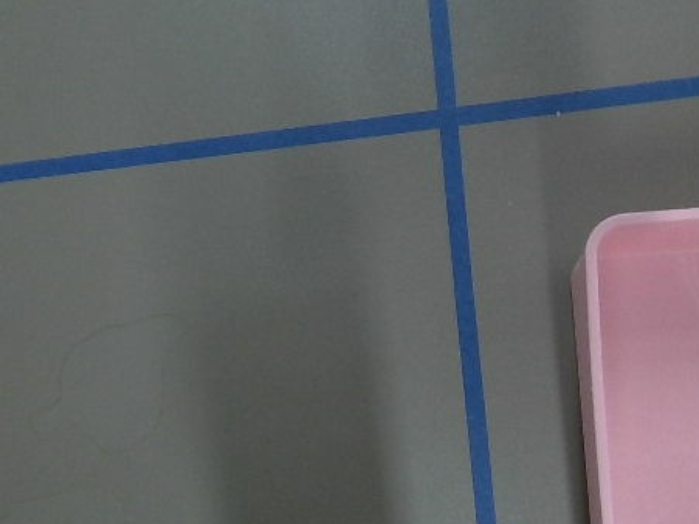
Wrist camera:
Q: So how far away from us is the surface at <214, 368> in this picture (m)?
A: 0.393 m
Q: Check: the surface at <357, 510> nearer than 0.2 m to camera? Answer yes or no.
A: no
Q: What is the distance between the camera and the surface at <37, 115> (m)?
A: 0.417 m
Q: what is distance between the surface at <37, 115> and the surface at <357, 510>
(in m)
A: 0.284 m
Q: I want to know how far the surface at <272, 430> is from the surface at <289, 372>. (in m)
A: 0.033 m
